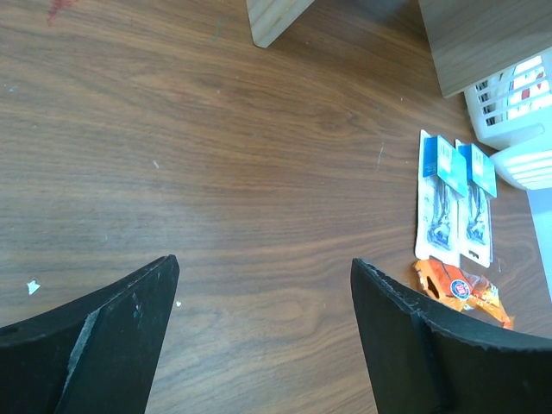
Query: What distance lies between the orange snack packet and the tips of the gripper?
Result: 13.4 inches
